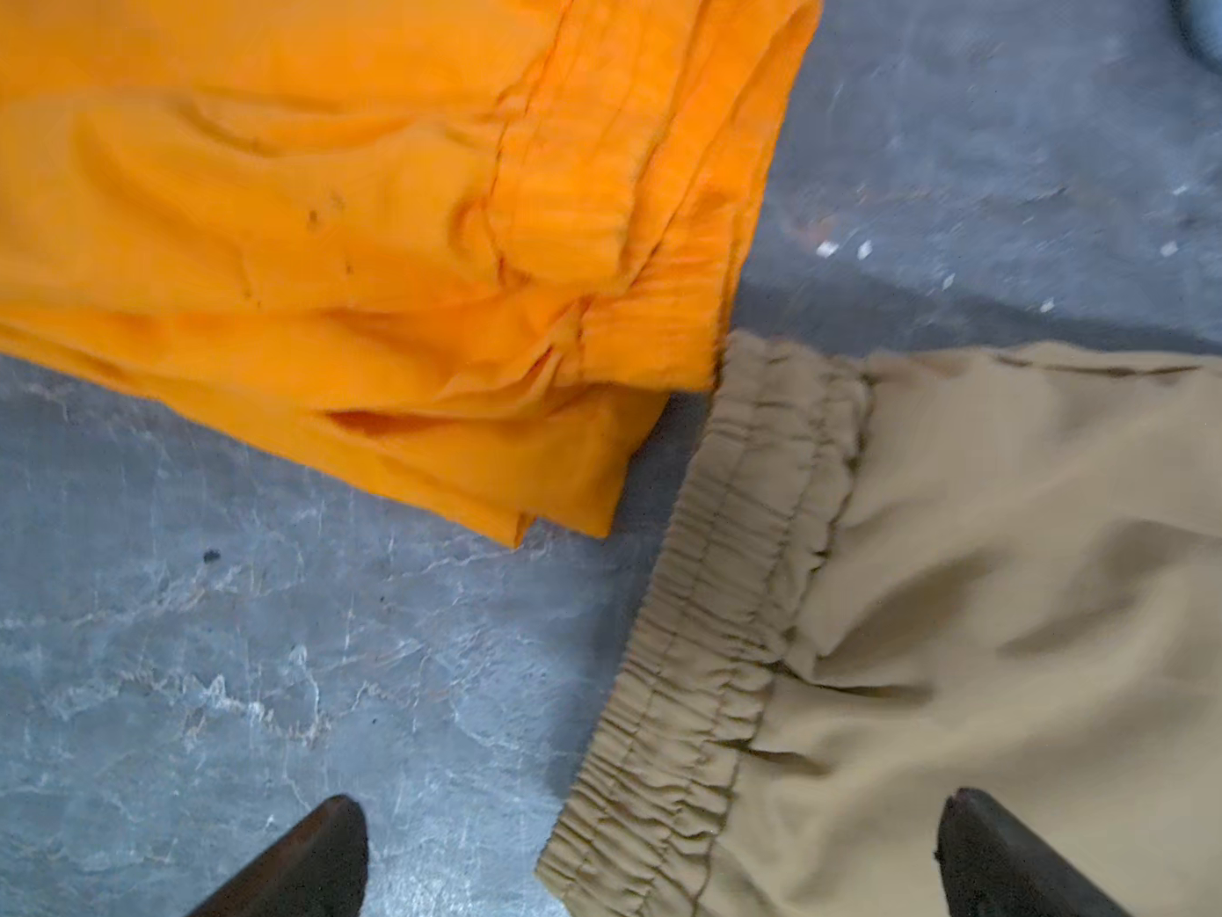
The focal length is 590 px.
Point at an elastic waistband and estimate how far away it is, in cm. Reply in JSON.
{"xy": [708, 621], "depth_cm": 16.5}
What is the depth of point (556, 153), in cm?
16.2
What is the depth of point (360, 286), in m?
0.165
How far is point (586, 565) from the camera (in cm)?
19.8
